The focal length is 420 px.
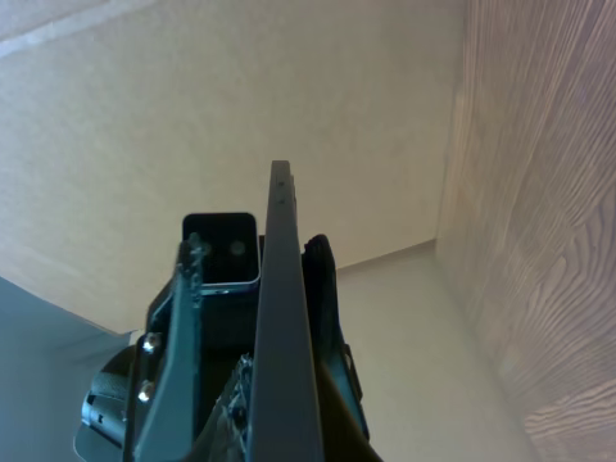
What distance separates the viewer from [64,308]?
31.82 inches

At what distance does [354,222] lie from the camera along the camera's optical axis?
2.577ft

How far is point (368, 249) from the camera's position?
2.918ft

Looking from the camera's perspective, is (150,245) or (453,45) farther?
(150,245)

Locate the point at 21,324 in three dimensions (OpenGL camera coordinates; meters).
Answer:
(-1.082, -0.351, -1.527)

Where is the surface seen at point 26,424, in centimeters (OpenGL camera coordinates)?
(-103.3, -70.9, -148.5)

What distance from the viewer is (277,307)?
8.2 cm

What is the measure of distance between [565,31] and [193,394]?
377mm

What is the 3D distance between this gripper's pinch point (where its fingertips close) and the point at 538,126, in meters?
0.416

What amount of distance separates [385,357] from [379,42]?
2.175 ft

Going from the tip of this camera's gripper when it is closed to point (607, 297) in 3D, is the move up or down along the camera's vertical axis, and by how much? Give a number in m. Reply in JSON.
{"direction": "down", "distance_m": 0.029}

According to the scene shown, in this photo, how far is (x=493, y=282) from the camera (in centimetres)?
68.6

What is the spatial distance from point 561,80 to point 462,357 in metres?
0.670

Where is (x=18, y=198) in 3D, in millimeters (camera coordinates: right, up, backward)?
(-385, 44, -538)

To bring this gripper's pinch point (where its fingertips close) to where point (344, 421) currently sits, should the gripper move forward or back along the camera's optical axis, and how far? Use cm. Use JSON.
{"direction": "back", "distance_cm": 2.9}

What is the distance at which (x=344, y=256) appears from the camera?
88.9 centimetres

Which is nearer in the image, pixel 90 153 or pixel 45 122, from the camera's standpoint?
pixel 45 122

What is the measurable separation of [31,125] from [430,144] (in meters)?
0.540

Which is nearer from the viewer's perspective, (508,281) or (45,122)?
(45,122)

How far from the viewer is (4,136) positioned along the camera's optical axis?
458 millimetres

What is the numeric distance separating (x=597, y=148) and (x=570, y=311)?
216 millimetres

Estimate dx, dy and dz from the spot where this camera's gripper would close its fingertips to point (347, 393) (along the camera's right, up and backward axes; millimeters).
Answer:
(17, -22, -49)

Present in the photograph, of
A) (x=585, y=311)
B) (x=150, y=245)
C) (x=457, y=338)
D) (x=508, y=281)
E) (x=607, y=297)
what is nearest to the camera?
(x=607, y=297)

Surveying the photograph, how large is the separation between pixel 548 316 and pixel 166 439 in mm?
532

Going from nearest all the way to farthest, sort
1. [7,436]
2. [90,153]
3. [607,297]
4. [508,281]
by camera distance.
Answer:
[607,297]
[90,153]
[508,281]
[7,436]

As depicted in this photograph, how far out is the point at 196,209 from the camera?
64.1 cm

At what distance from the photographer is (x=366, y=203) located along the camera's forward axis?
74.2 centimetres
